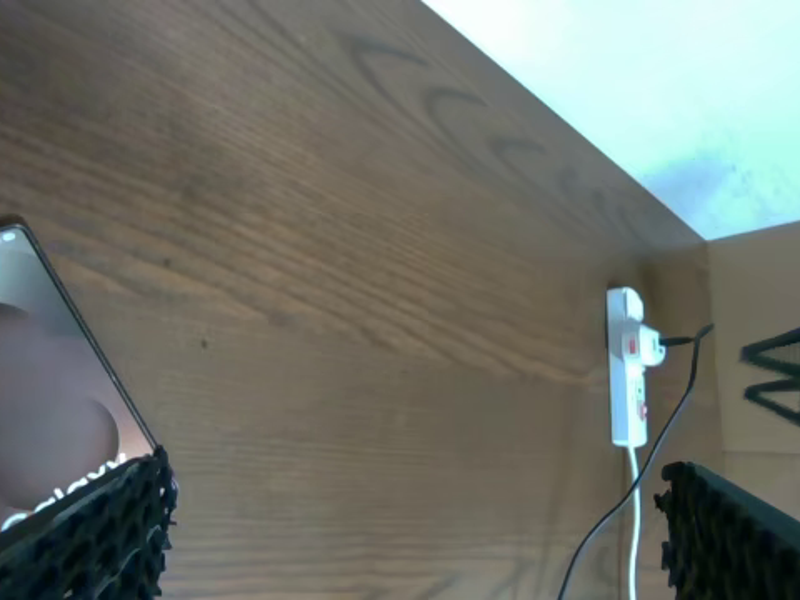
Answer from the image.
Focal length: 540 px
Operator: Distance from the jaw tips to the phone along the approach axis in centimetres? A rough figure will do.
Robot: ~13 centimetres.
Operator: What lateral offset do the fingertips have to make up to be aligned with the phone in centimetres? A rough figure will do.
Robot: Left: 20 centimetres.
